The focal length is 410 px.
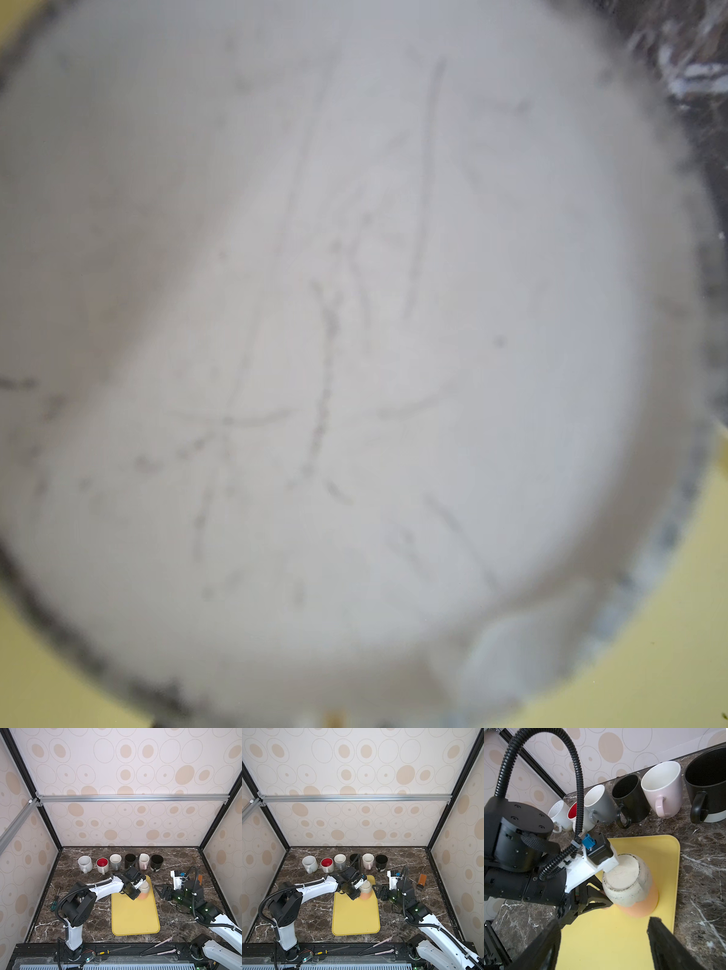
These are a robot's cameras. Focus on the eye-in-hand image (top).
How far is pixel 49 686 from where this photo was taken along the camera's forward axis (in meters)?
0.111

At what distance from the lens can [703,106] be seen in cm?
17.9

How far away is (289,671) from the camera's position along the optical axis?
38 mm

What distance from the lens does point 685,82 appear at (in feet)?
0.578

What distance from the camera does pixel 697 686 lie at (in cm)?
19.4

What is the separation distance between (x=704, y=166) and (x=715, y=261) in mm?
33

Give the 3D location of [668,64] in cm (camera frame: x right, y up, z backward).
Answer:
(10.6, 10.1, -17.3)

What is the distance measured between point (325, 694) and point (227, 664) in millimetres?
27

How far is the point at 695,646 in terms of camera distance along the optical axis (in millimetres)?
192

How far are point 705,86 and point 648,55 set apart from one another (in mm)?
25

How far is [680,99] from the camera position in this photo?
0.577ft

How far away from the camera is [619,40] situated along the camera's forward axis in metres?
0.166

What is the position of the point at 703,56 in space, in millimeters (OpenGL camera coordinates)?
(119, 105, -178)

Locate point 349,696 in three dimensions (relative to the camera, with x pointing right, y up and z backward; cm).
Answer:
(-0.2, -3.0, -4.0)

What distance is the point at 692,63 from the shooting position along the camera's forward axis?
177 mm

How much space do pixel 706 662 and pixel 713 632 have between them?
0.45 inches
